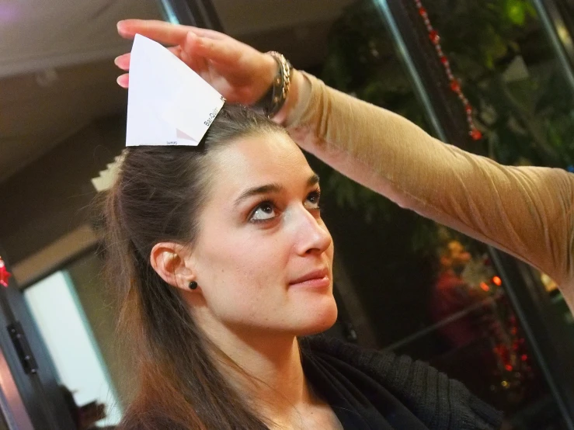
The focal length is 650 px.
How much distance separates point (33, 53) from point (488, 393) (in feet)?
7.00

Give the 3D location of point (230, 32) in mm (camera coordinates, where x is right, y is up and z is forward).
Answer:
(-209, 674, 2377)

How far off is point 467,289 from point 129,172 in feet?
6.04

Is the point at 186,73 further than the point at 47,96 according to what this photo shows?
No

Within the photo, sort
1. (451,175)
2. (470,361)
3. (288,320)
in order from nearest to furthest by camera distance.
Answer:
1. (288,320)
2. (451,175)
3. (470,361)

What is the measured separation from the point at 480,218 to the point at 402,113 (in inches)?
54.4

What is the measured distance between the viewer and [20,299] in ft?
6.77

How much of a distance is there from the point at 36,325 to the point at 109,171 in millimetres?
549

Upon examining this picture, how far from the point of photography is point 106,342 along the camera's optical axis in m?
2.14

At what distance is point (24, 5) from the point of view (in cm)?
205

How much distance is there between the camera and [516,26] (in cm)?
252

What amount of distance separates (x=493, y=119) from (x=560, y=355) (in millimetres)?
932

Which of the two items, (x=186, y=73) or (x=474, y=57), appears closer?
(x=186, y=73)

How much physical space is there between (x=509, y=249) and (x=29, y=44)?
5.58 ft

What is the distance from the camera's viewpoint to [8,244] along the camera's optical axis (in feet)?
6.96

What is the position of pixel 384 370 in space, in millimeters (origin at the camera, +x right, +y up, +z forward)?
(190, -302, 1253)

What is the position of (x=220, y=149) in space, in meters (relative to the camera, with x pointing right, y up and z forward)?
(-0.11, 0.11, 1.09)

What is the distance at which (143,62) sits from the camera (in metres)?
1.07

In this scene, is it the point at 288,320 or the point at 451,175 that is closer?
the point at 288,320

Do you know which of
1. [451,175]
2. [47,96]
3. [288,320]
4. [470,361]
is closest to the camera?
[288,320]

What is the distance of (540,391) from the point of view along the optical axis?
2533 mm

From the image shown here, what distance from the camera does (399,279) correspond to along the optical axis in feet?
8.65

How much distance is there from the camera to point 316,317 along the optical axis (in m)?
1.00
